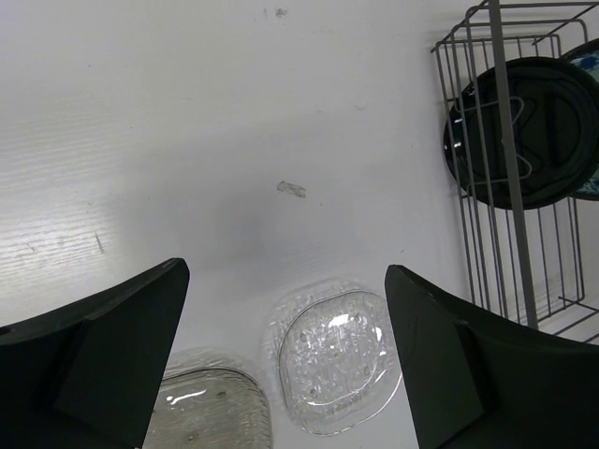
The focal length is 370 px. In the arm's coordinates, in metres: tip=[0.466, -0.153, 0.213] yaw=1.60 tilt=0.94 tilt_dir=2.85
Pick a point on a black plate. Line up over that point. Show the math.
Black plate: at (556, 126)
Where the gripper would land: (207, 244)
Gap right in the picture ≈ 0.307 m
Gap up in the picture ≈ 0.113 m
Picture right, in the arm's axes = (cos(yaw), sin(yaw)) = (cos(1.60), sin(1.60)) = (-0.029, 1.000)
Picture up, in the arm's axes = (-sin(yaw), cos(yaw)) = (-1.000, -0.029)
Move = gap right × picture right + gap up × picture up = 0.307 × (-0.029, 1.000) + 0.113 × (-1.000, -0.029) = (-0.122, 0.304) m
Target = tip + move = (0.466, -0.153) + (-0.122, 0.304) = (0.344, 0.151) m
Length of the move = √((-0.122)² + 0.304²) = 0.328 m
Lined up before moving (within 0.02 m)? 0.328 ≥ 0.02, so no
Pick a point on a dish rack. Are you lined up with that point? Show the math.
Dish rack: at (522, 253)
Where the gripper would land: (207, 244)
Gap right in the picture ≈ 0.266 m
Gap up in the picture ≈ -0.007 m
Picture right, in the arm's axes = (cos(yaw), sin(yaw)) = (cos(1.60), sin(1.60)) = (-0.029, 1.000)
Picture up, in the arm's axes = (-sin(yaw), cos(yaw)) = (-1.000, -0.029)
Move = gap right × picture right + gap up × picture up = 0.266 × (-0.029, 1.000) + (-0.007) × (-1.000, -0.029) = (-0.001, 0.266) m
Target = tip + move = (0.466, -0.153) + (-0.001, 0.266) = (0.465, 0.113) m
Length of the move = √((-0.001)² + 0.266²) = 0.266 m
Lined up (within 0.02 m)? 0.266 ≥ 0.02, so no
